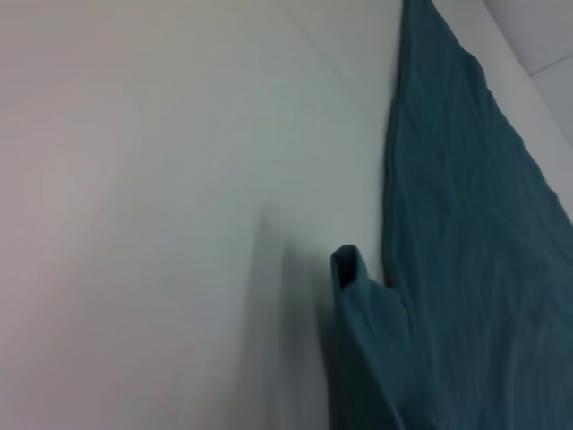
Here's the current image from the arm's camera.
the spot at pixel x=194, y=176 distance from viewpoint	21cm
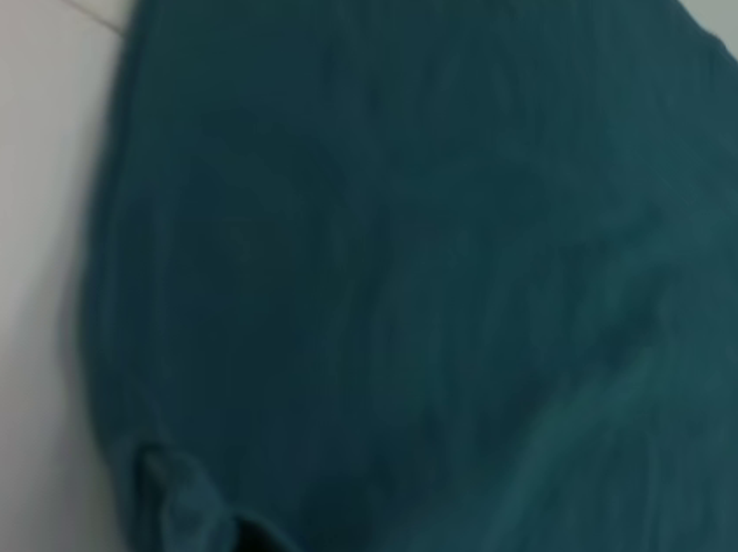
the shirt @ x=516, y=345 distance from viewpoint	39cm
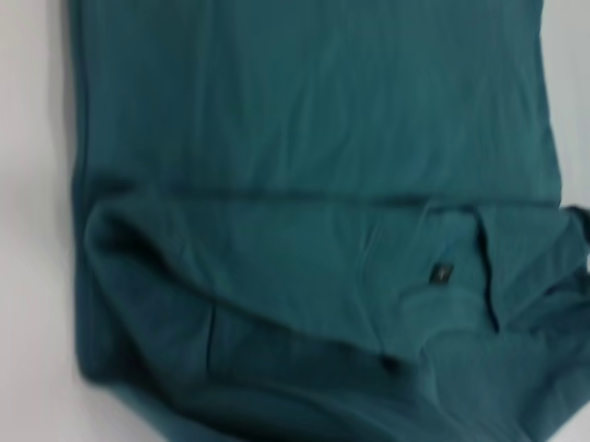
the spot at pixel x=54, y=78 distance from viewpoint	21cm
